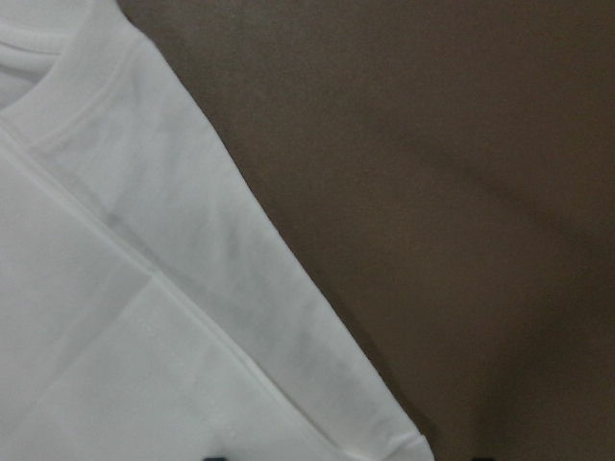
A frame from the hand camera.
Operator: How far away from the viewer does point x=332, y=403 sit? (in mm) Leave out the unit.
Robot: 153
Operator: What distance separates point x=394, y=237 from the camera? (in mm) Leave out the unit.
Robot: 155
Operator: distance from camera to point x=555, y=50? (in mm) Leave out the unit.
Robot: 152
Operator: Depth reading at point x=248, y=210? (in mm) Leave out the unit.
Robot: 163
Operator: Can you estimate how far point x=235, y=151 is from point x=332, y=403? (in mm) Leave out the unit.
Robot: 97
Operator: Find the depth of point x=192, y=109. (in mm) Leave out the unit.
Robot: 172
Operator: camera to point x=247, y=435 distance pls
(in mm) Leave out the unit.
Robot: 157
